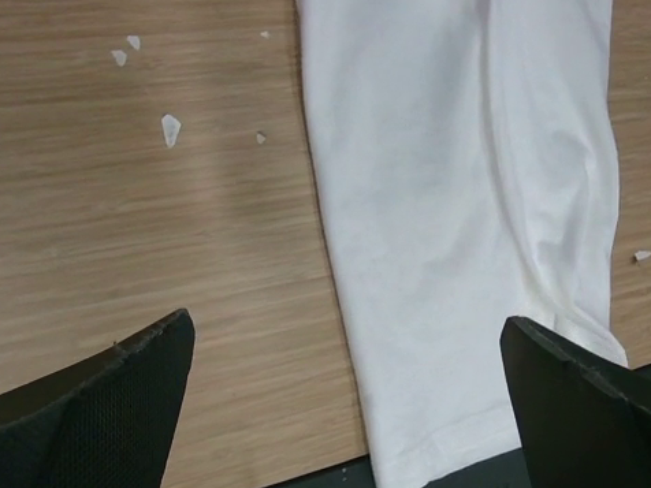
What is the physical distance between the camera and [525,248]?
1.181ft

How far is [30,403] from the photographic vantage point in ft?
0.282

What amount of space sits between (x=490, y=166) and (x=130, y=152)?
21.4cm

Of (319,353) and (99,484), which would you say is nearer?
(99,484)

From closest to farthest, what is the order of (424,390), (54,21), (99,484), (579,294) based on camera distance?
(99,484) → (54,21) → (424,390) → (579,294)

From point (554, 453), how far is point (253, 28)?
0.255 meters

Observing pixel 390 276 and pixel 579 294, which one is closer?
pixel 390 276

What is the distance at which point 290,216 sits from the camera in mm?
311

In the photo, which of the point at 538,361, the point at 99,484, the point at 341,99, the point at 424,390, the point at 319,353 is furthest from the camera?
the point at 424,390

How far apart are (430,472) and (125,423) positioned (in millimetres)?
309

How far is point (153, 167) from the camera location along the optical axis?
28.7cm

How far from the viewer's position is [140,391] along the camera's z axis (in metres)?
0.113

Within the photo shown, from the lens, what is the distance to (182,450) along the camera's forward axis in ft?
1.043

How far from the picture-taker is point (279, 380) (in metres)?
0.327

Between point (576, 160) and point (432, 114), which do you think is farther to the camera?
point (576, 160)

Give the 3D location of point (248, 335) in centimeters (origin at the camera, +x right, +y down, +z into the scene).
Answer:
(-4.5, 5.4, 31.7)

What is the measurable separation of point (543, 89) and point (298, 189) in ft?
0.575

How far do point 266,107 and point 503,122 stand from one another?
0.500ft

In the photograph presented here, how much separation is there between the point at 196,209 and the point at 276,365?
4.11 inches

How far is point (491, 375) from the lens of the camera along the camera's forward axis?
0.370 m

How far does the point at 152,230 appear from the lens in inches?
11.49

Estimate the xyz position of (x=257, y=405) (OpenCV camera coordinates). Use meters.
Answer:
(-0.041, 0.098, 0.326)

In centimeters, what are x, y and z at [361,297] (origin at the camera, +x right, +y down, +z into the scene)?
(2.3, 3.3, 33.2)
